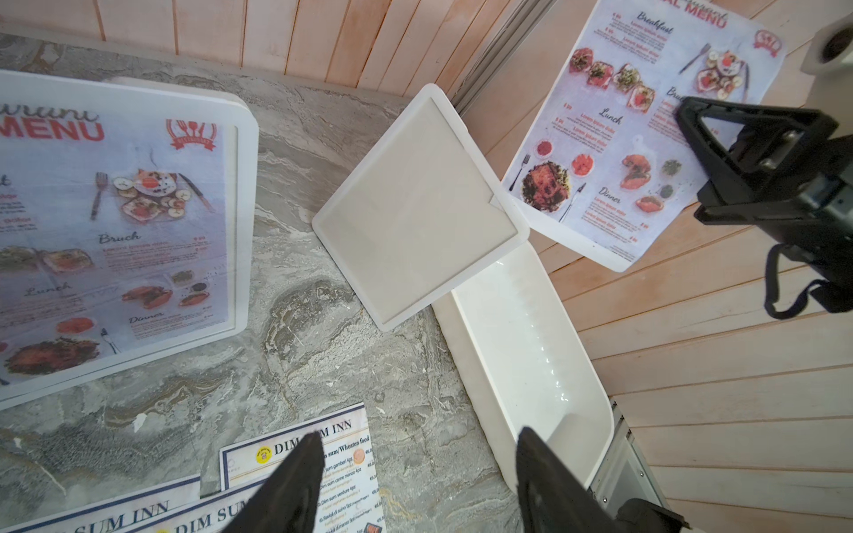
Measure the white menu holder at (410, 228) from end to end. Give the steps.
True span ≈ 16.1 cm
Edge pixels: (370, 149), (459, 284)
Apparent span = √((459 − 370)² + (284 − 149)²) = 162 px
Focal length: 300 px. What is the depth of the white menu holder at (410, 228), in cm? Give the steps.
Depth = focal length × true span / apparent span = 300 × 16.1 / 162 = 29.8 cm
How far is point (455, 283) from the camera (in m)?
0.319
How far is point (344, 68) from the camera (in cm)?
51.7
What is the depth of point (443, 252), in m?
0.312
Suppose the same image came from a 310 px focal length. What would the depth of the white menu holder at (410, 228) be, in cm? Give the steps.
Depth = focal length × true span / apparent span = 310 × 16.1 / 162 = 30.8 cm
